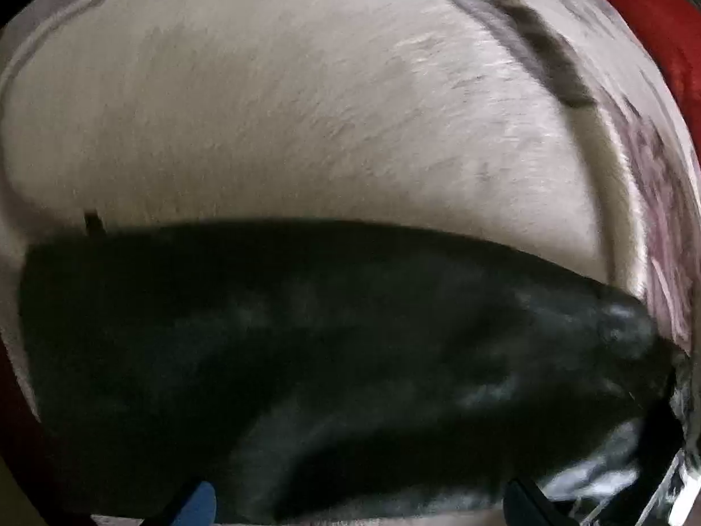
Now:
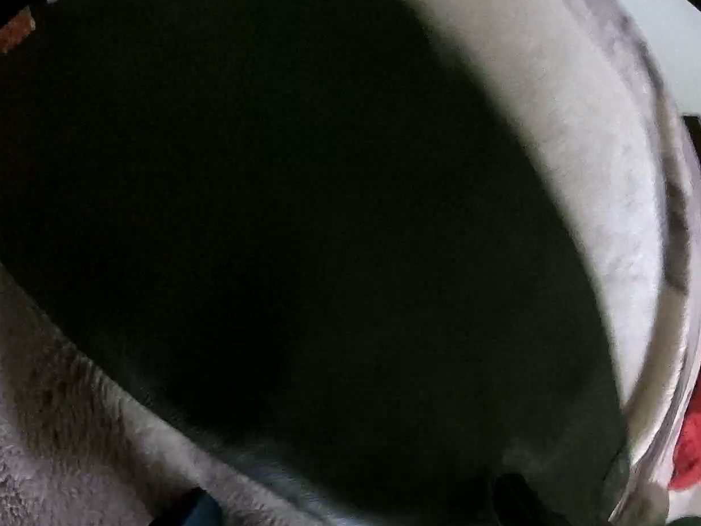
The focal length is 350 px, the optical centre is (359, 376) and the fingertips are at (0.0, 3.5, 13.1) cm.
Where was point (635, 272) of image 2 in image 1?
[515, 144]
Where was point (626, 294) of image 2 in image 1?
[517, 177]
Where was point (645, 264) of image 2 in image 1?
[526, 122]
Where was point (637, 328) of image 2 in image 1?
[560, 182]
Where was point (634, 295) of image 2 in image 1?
[529, 166]
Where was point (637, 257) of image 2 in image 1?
[509, 130]
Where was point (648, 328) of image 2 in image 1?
[574, 167]
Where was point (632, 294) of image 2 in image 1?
[526, 169]
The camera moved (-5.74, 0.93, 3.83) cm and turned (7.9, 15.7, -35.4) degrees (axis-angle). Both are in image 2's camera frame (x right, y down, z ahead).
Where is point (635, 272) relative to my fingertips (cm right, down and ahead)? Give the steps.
Match in image 1: (515, 144)
Lens distortion: too large to triangulate
Depth ≈ 14.0 cm
Right of the camera ≈ 15.0 cm
Down from the camera ≈ -5.7 cm
Offset = (right, down, depth) − fingertips = (15.0, -5.7, 14.0) − (0.0, 3.5, 13.1) = (15.0, -9.2, 0.9) cm
Between the fingers? no
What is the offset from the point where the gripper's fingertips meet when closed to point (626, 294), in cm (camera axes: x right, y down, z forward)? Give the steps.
Match in image 1: (517, 177)
Lens distortion: too large to triangulate
Depth ≈ 13.8 cm
Right of the camera ≈ 13.8 cm
Down from the camera ≈ -4.2 cm
Offset = (right, down, depth) − fingertips = (13.8, -4.2, 13.8) − (0.0, 3.5, 13.1) = (13.8, -7.7, 0.7) cm
Between the fingers? no
